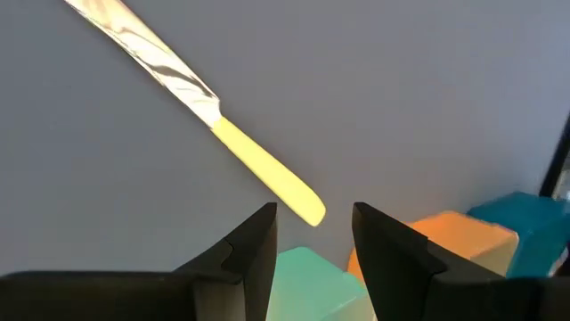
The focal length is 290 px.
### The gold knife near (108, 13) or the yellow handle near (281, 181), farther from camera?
The yellow handle is deeper.

